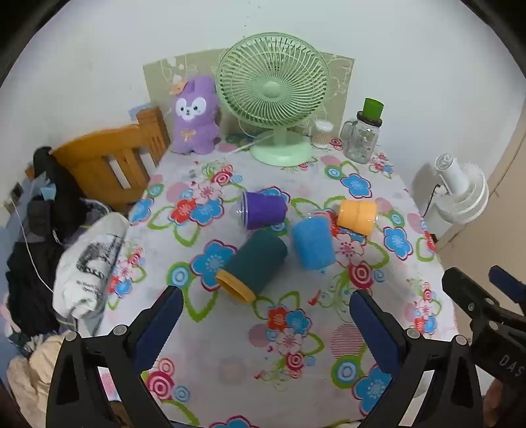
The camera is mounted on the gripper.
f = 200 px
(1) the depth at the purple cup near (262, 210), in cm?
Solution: It's roughly 34.1cm from the lens.
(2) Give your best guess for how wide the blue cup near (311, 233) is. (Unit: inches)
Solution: Somewhere near 2.4in.
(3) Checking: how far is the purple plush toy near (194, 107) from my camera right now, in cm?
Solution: Maybe 43.3cm.
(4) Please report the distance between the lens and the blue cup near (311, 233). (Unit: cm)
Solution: Approximately 30.2cm.
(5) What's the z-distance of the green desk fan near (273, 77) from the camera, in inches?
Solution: 10.9in.
